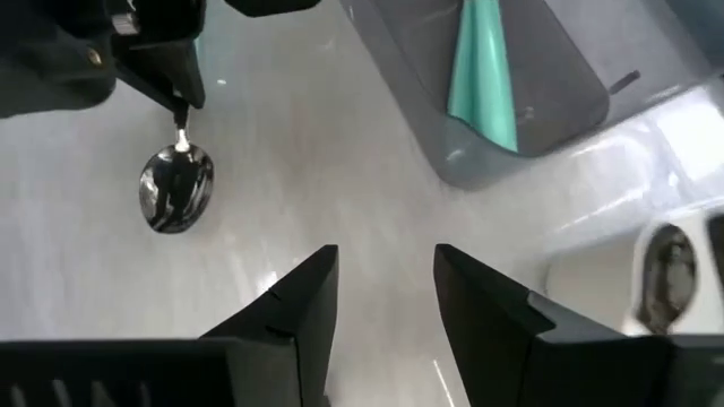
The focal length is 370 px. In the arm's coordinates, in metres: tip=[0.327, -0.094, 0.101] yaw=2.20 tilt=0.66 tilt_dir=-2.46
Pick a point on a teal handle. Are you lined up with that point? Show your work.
Teal handle: at (481, 105)
Going straight down, the gripper lands at: (387, 291)
Error right in the image: about 0.054 m
Error up in the image: about 0.102 m
Image right, in the arm's axes = (cos(yaw), sin(yaw)) = (cos(2.20), sin(2.20)) = (-0.589, 0.808)
Image up, in the arm's axes = (-sin(yaw), cos(yaw)) = (-0.808, -0.589)
Move = error right * image right + error up * image up = 0.054 * (-0.589, 0.808) + 0.102 * (-0.808, -0.589) = (-0.114, -0.016) m
New position = tip + move = (0.327, -0.094) + (-0.114, -0.016) = (0.213, -0.110) m
Distance to move = sqrt((-0.114)^2 + (-0.016)^2) = 0.115 m
Lined up (within 0.02 m)? 0.115 >= 0.02, so no
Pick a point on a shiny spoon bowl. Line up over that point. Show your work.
Shiny spoon bowl: at (177, 175)
Going straight down, the gripper lands at: (387, 291)
Error right in the image: about -0.118 m
Error up in the image: about 0.062 m
Image right, in the arm's axes = (cos(yaw), sin(yaw)) = (cos(2.20), sin(2.20)) = (-0.589, 0.808)
Image up, in the arm's axes = (-sin(yaw), cos(yaw)) = (-0.808, -0.589)
Move = error right * image right + error up * image up = -0.118 * (-0.589, 0.808) + 0.062 * (-0.808, -0.589) = (0.019, -0.132) m
New position = tip + move = (0.327, -0.094) + (0.019, -0.132) = (0.346, -0.226) m
Distance to move = sqrt(0.019^2 + (-0.132)^2) = 0.133 m
Already lined up (within 0.02 m)? 0.133 >= 0.02, so no
